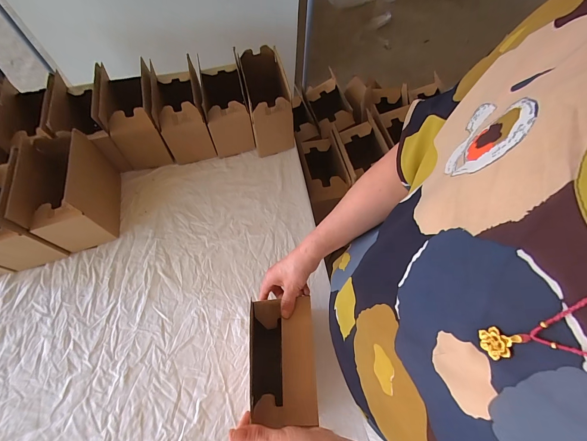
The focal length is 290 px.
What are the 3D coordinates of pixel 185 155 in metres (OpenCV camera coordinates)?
(-0.294, -0.176, 0.779)

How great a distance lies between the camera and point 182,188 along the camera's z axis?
769 millimetres

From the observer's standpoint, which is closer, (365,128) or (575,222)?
(575,222)

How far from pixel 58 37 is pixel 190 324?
40.30 inches

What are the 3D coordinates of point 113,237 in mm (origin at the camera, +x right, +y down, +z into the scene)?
(-427, 40, 678)

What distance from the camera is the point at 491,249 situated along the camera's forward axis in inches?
6.91

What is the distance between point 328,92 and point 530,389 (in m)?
1.062

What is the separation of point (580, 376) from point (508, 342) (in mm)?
33

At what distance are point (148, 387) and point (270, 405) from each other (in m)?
0.275

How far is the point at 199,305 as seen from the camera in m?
0.626

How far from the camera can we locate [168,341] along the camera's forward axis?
0.591 meters

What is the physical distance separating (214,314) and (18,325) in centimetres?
41.0

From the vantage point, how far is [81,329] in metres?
0.597

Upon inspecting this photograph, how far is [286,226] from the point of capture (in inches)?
28.22

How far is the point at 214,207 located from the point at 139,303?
0.279 m

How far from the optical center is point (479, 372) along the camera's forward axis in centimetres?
18.2

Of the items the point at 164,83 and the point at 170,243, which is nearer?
the point at 170,243

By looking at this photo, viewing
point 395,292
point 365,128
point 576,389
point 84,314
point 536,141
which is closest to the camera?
point 576,389

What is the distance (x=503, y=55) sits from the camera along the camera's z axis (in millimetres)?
228

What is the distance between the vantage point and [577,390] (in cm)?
13.8

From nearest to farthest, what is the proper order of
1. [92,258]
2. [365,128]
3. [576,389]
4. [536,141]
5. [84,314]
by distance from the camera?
1. [576,389]
2. [536,141]
3. [84,314]
4. [92,258]
5. [365,128]

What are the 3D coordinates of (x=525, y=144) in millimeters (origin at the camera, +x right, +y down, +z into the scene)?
(135, -44, 171)

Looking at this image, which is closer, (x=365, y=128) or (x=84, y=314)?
(x=84, y=314)
